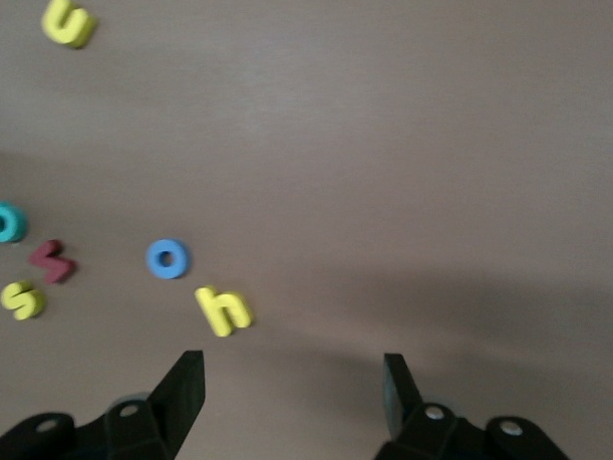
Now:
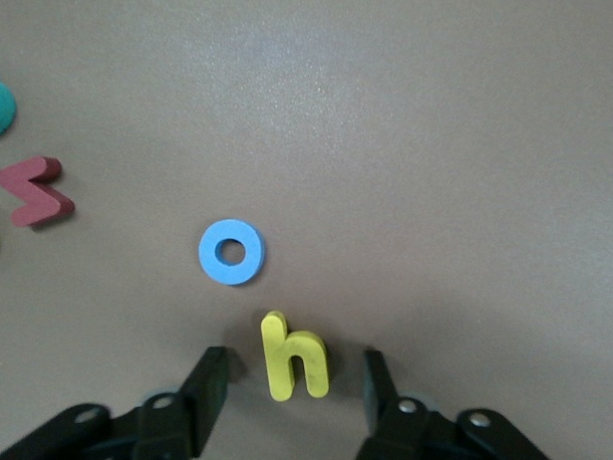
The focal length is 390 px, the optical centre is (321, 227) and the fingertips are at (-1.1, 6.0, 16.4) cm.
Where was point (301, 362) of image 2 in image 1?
[228, 309]
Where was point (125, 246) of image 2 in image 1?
[110, 275]
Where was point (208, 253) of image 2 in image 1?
[152, 263]
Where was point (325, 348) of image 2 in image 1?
[243, 298]
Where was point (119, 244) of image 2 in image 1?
[106, 275]
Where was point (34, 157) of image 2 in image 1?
[45, 242]
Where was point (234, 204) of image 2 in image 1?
[163, 229]
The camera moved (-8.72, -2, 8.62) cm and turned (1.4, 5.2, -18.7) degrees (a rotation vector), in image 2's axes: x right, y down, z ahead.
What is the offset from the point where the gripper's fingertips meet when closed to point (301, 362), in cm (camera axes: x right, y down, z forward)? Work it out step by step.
Same point in image 1: (228, 309)
Lens distortion: small
Without the rotation = (228, 309) rotated by (-1.4, -5.2, 18.7) degrees = (166, 280)
Shift in x = 166 - 301 = -135 px
Pixels from centre = 166 - 321 = -155 px
Depth = (focal length * move right - pixels from centre * move ahead) / shift = (390 * (-8.72) - (-155) * 8.62) / (-135) = (-3400.8 - (-1336.1)) / (-135) = -2064.7 / (-135) = 15.3 cm
Right of the camera = (x - centre x) * depth / focal length = (301 - 321) * 15.3 / 390 = -0.8 cm
Down from the camera = (y - centre y) * depth / focal length = (362 - 227) * 15.3 / 390 = 5.3 cm
Offset = (right, down, depth) - fingertips = (-0.8, 5.3, 15.3) - (-1.1, 6.0, 16.4) = (0.3, -0.7, -1.1) cm
Between the fingers? yes
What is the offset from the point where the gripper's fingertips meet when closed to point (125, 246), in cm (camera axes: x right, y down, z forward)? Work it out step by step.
Same point in image 1: (110, 275)
Lens distortion: small
Without the rotation = (110, 275) rotated by (-1.4, -5.2, 18.7) degrees = (56, 207)
Shift in x = 56 - 125 = -69 px
Pixels from centre = 56 - 321 = -265 px
Depth = (focal length * move right - pixels from centre * move ahead) / shift = (390 * (-8.72) - (-265) * 8.62) / (-69) = (-3400.8 - (-2284.3)) / (-69) = -1116.5 / (-69) = 16.2 cm
Right of the camera = (x - centre x) * depth / focal length = (125 - 321) * 16.2 / 390 = -8.1 cm
Down from the camera = (y - centre y) * depth / focal length = (246 - 227) * 16.2 / 390 = 0.8 cm
Offset = (right, down, depth) - fingertips = (-8.1, 0.8, 16.2) - (-1.1, 6.0, 16.4) = (-7.0, -5.2, -0.2) cm
Between the fingers? no
